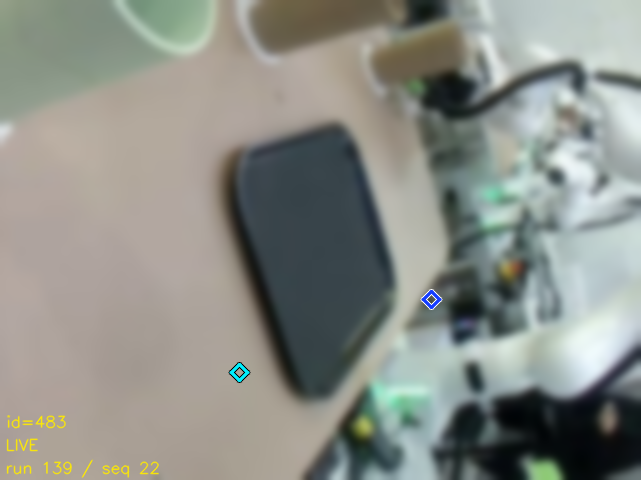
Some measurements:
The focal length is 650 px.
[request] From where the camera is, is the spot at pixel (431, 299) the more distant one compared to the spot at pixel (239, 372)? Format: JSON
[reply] {"answer": true}
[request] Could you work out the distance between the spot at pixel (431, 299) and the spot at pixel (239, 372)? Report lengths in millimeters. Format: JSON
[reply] {"answer_mm": 2527}
